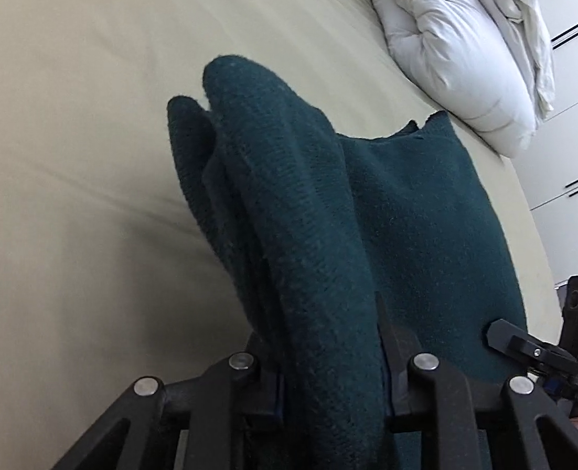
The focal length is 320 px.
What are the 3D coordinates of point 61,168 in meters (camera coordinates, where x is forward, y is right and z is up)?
(0.151, -0.136, 0.035)

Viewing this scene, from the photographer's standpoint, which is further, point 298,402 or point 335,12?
point 335,12

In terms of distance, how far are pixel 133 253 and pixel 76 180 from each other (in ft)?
0.182

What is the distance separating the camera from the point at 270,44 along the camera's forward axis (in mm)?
319

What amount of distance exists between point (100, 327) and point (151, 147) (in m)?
0.118

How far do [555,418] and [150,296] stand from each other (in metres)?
0.181

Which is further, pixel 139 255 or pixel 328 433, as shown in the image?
pixel 139 255

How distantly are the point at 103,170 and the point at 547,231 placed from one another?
2019mm

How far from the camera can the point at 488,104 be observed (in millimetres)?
581

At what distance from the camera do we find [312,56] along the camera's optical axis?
14.31 inches

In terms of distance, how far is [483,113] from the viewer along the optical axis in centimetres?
61.4

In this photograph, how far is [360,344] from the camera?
7.4 centimetres

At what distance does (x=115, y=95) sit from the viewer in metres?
0.185

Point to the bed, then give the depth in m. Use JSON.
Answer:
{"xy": [68, 115], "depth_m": 0.160}

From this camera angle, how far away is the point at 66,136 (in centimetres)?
15.7

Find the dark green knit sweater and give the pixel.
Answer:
(383, 220)

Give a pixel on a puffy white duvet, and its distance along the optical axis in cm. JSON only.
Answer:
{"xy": [461, 36], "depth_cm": 47.3}

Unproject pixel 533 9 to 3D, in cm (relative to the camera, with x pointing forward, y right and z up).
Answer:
(40.0, 50.3, 47.6)

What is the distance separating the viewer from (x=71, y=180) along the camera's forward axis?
15.4cm

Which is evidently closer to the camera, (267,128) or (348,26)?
(267,128)
